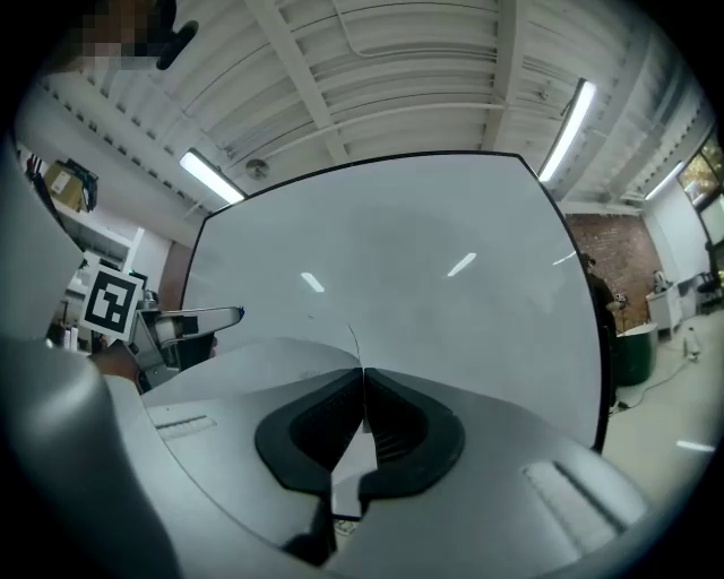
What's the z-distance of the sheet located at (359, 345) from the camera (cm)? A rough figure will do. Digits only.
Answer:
31
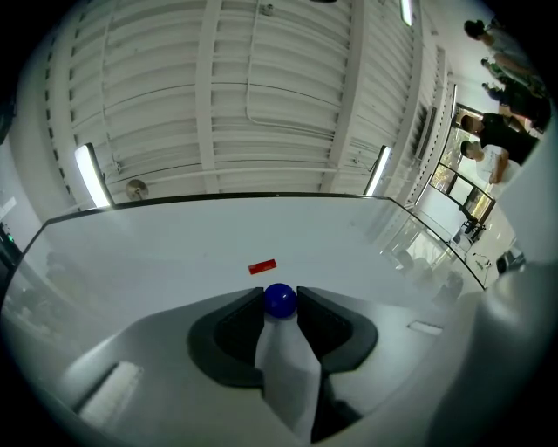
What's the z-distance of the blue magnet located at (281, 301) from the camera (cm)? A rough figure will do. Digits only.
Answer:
9
